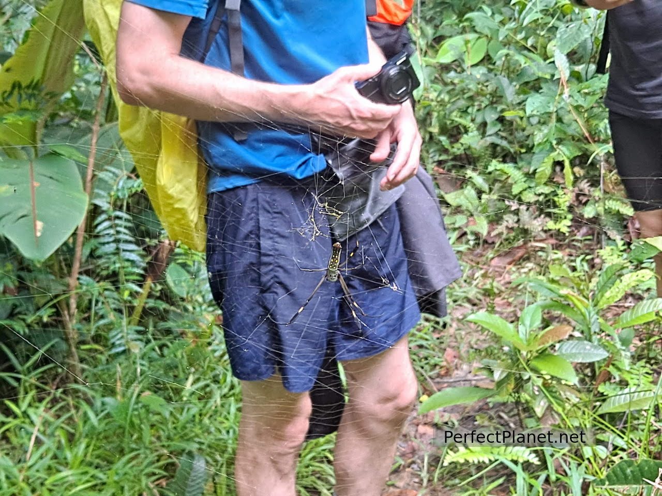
**Work out how far the black compact camera at [391, 81] is from the camera's viewpoint. Answer in metres. No need to be exact. Number only.**
1.5

**Work out how far the gray cloth at [425, 238] is from the camera's viewpoint. Answer in metres. No need to be exact. Number only.**
1.7

**Work out how far the navy blue shorts at [290, 271] is from the camera's viewpoint. Answer in metres. No need to be exact. Number only.**
1.6

**Work out how far the surface at [235, 98] is from the camera's viewpoint. Answer in metres. No need to be exact. Number only.**
1.4

**Work out how far the surface at [364, 404] is from the camera's viewpoint. Answer in metres. No need to be exact. Number only.**
1.9

**Work out how far the surface at [41, 238] is from the camera's viewpoint. Answer in metres. No need to be exact. Number only.**
1.6

**Calculate the distance from the navy blue shorts at [290, 271] to the gray cloth at [425, 238]. Answer in metres. No need to be exact. Number only.**
0.3

